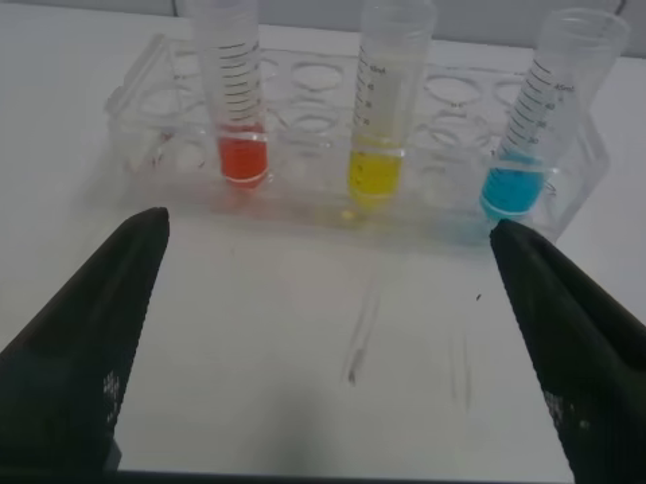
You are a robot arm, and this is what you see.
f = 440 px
the point at (229, 269) depth from viewpoint: 24.3 centimetres.
the point at (229, 166) minus the point at (147, 222) depth: 12.8 centimetres.
front-most of the point at (384, 266), the point at (600, 381): The point at (600, 381).
